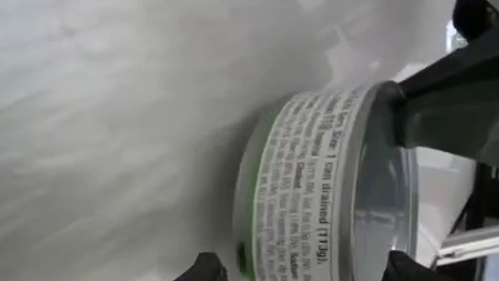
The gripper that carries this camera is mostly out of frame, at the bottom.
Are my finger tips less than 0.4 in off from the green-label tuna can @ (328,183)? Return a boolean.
False
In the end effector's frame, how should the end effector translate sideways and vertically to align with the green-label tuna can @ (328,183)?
Right 0.2 in / up 0.9 in
